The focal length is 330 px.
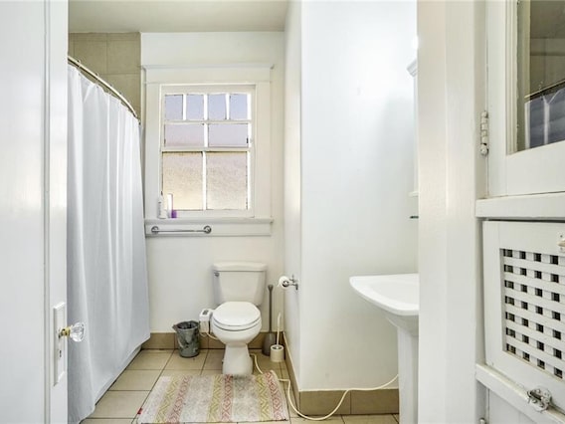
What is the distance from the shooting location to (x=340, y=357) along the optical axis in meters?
1.80

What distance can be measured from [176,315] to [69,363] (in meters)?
1.20

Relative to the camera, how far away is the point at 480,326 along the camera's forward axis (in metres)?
0.64

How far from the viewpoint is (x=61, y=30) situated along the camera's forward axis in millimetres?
761

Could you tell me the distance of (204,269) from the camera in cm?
268

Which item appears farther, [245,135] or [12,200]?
[245,135]

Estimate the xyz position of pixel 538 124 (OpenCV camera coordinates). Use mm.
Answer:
(419, -143, 560)

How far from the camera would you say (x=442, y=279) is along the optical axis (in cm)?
75

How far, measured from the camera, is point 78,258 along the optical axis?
4.97 ft

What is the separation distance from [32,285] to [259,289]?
203 centimetres

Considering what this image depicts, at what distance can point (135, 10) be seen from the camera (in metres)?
2.40

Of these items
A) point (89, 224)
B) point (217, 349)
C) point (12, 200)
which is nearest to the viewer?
point (12, 200)

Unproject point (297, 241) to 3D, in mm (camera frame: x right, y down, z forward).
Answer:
(86, 168, 1898)

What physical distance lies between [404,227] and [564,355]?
1381 mm

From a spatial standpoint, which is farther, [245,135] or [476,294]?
[245,135]

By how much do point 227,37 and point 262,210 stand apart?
1.46 metres

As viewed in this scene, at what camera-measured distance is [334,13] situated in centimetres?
179

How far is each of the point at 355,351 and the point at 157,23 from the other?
2738 mm

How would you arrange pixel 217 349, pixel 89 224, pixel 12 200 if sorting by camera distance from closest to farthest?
pixel 12 200 < pixel 89 224 < pixel 217 349

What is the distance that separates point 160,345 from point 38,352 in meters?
2.19

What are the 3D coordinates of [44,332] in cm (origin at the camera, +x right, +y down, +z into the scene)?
(-51, 26, 68)

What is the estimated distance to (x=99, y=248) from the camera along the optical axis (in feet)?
6.11

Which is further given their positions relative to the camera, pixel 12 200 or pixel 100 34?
pixel 100 34
